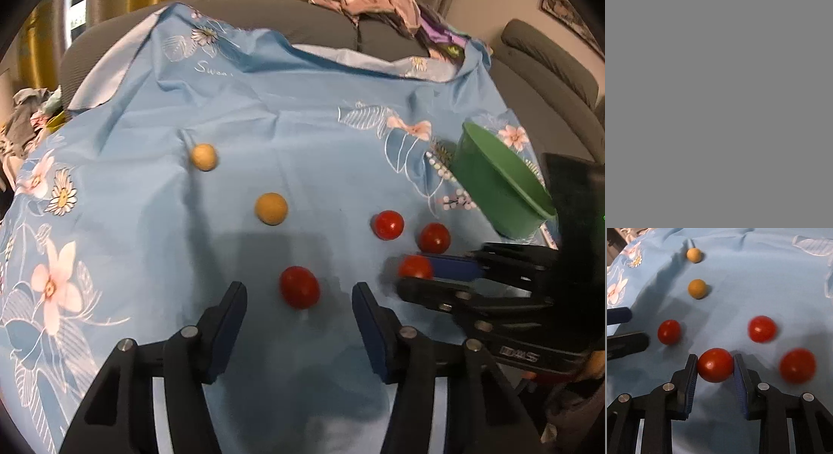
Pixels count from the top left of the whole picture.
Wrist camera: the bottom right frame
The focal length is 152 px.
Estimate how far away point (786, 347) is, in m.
0.133
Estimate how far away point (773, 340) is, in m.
0.141
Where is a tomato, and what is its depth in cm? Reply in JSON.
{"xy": [715, 365], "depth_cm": 10.6}
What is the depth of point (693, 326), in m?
0.176
